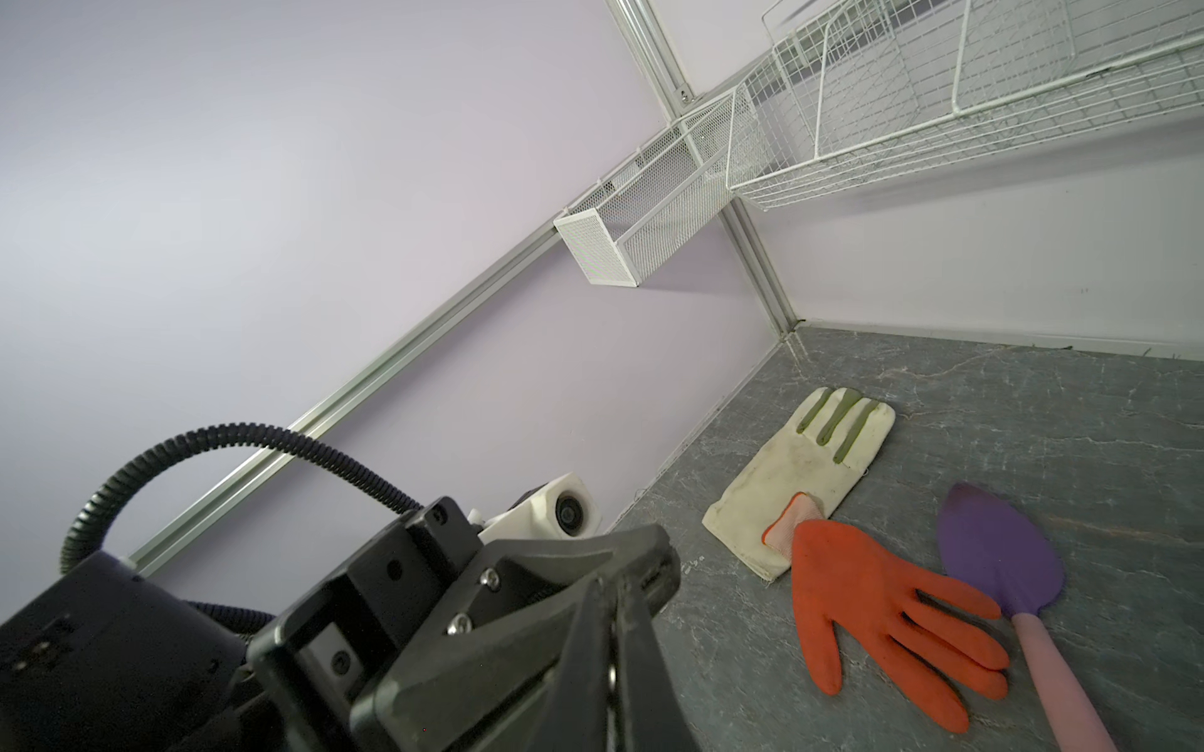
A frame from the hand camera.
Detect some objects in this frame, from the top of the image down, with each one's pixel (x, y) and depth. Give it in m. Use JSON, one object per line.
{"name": "white wire basket", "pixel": [616, 240], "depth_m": 0.494}
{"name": "white glove", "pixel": [832, 438], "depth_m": 0.519}
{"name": "white camera", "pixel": [562, 508], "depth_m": 0.219}
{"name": "purple garden trowel", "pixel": [984, 543], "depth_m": 0.353}
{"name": "orange glove", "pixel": [841, 574], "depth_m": 0.389}

